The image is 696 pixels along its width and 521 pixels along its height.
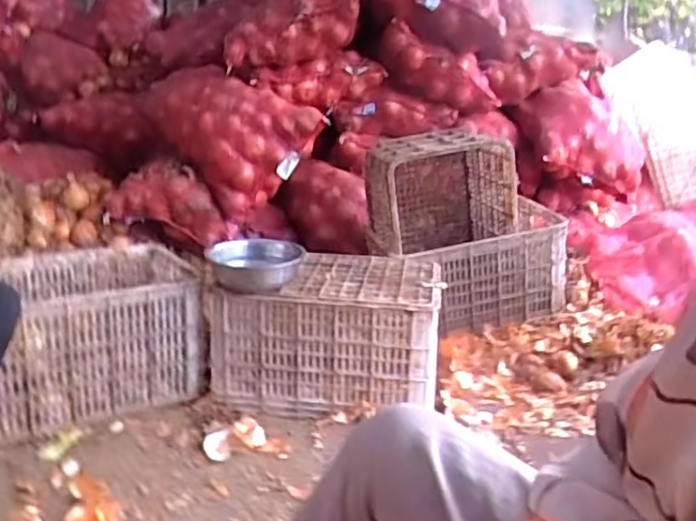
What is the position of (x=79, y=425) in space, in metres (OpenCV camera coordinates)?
(-0.544, 0.335, 1.313)

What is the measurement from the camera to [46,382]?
1.27m

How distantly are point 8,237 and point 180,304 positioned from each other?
0.79 meters

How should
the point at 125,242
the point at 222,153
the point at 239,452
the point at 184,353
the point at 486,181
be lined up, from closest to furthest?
the point at 239,452
the point at 184,353
the point at 486,181
the point at 222,153
the point at 125,242

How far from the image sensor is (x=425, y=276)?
1.39 meters

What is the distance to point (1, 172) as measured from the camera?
2083 mm

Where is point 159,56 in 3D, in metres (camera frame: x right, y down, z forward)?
(-0.684, -0.742, 2.360)

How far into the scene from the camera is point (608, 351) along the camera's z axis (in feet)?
4.83

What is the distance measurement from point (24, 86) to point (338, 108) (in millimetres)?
1300

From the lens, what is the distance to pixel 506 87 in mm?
1711

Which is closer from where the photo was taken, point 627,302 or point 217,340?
point 217,340

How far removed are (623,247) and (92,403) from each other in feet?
4.30

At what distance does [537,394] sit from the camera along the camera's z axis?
1389 mm

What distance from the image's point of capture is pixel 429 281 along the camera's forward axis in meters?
1.35

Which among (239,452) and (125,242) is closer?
(239,452)

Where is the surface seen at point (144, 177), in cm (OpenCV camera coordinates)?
(-57.2, -23.4, 182.5)

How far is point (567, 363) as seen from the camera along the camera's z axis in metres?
1.46

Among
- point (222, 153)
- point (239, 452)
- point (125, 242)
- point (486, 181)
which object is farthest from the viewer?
point (125, 242)

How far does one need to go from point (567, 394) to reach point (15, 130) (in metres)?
2.12

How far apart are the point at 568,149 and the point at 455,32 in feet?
1.36

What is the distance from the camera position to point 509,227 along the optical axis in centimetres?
156.1

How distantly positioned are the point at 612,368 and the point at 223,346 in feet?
2.82
